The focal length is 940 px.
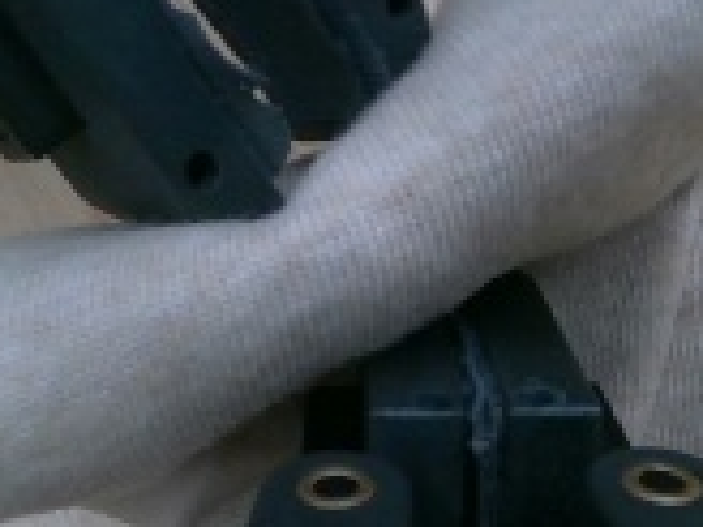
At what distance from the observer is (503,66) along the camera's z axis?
6.6 cm

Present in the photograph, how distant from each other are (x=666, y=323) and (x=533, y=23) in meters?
0.039

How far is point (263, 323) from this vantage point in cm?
6.9

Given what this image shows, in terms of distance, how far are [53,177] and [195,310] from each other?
0.081 meters

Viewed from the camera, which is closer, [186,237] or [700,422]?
[186,237]

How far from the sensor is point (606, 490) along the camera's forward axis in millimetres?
58

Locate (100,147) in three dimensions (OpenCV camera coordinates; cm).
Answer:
(-2.0, -0.9, 7.4)

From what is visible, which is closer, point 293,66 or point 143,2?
point 143,2

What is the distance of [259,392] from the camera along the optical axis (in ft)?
0.235

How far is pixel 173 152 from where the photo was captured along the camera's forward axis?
0.235ft

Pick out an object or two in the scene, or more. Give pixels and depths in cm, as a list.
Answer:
- cloth (619,14): 6.7 cm

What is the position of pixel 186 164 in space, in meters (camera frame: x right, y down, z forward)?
(-0.013, -0.008, 0.074)

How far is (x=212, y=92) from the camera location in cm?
7.5

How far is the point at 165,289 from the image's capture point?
2.69 inches

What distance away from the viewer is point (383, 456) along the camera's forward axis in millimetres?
65
